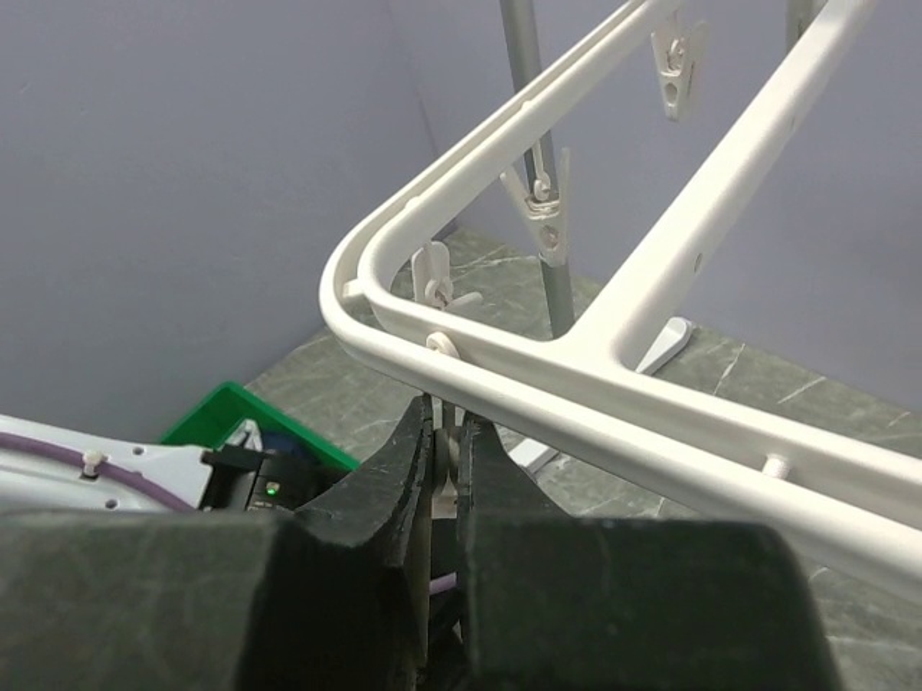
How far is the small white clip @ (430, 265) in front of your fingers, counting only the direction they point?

Approx. 5.3 centimetres

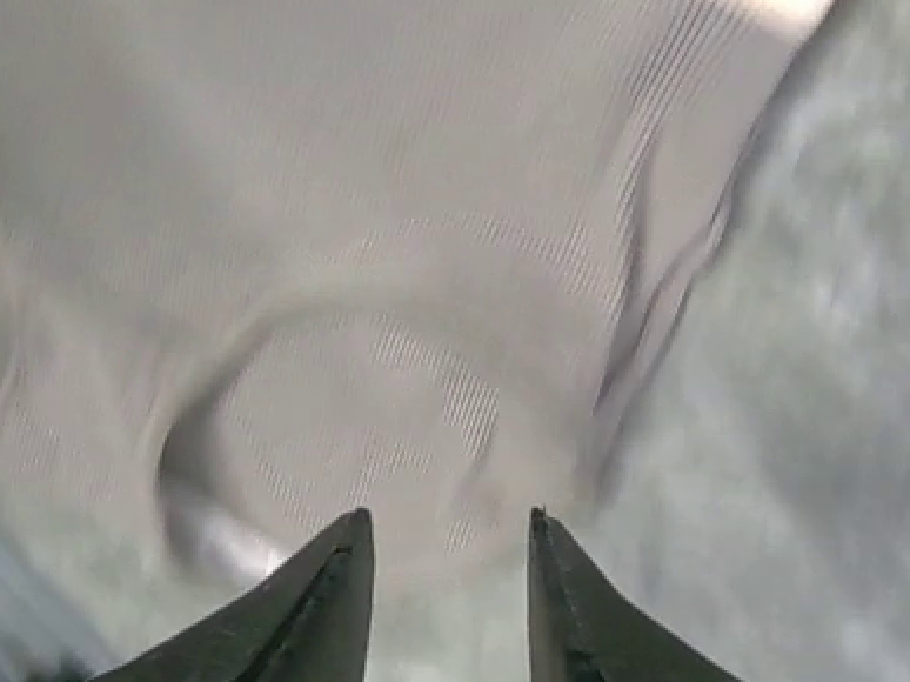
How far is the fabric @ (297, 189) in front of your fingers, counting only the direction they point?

Approx. 11.0 centimetres

